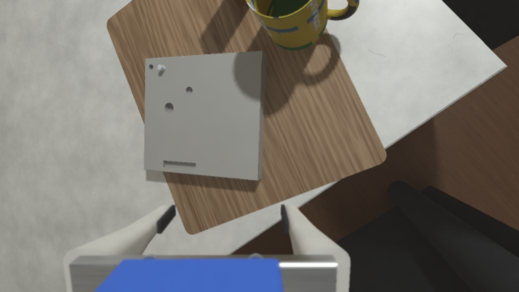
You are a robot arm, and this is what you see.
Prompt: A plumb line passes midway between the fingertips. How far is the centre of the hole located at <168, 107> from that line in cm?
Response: 17 cm

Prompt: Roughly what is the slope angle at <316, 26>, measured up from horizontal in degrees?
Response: 89°

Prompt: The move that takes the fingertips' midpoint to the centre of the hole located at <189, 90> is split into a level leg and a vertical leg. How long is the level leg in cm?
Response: 16 cm

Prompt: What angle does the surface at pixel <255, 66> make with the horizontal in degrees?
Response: 0°

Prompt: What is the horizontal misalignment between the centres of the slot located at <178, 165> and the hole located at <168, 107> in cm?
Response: 8 cm

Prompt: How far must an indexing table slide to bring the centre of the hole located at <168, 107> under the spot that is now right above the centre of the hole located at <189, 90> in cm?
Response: 4 cm

